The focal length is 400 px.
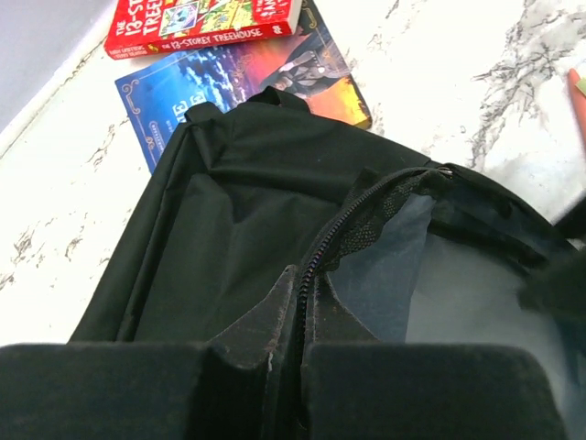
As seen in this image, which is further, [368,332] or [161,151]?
[161,151]

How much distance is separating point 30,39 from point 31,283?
0.815ft

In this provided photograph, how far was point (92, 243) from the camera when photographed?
416 millimetres

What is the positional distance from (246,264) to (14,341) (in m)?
0.262

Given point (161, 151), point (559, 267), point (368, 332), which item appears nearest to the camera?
point (368, 332)

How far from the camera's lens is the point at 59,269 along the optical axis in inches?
16.44

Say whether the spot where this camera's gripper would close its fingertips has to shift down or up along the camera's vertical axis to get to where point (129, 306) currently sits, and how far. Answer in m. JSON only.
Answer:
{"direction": "down", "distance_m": 0.051}

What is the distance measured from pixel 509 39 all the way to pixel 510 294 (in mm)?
252

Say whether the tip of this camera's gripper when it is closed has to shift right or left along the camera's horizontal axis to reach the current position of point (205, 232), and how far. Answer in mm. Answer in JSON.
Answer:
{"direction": "left", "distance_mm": 80}

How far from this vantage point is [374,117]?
38.0cm

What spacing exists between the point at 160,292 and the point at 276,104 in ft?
0.631

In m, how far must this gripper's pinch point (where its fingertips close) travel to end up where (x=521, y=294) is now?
0.131

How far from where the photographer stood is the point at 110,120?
438 mm

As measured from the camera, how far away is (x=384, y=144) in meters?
0.334

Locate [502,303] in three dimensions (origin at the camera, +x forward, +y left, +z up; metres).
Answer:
(0.278, -0.154, -0.062)

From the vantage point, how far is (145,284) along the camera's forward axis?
1.133ft

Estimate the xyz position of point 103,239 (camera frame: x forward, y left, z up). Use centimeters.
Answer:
(41.4, 19.0, -2.0)

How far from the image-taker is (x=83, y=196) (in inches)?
16.84

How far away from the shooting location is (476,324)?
278 millimetres

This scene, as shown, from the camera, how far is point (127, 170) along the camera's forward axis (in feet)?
1.387

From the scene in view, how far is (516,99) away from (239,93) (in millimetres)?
262

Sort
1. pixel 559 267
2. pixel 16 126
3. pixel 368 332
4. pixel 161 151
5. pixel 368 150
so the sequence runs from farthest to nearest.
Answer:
pixel 16 126
pixel 161 151
pixel 368 150
pixel 559 267
pixel 368 332

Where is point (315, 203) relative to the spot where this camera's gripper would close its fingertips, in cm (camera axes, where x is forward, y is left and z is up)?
(19.6, -1.5, 3.5)

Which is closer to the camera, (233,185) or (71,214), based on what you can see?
(233,185)

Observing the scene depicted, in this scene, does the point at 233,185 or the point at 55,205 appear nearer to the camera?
the point at 233,185

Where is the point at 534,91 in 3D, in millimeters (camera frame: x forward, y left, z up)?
(354, -227, 121)

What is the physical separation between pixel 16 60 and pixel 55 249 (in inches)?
7.78
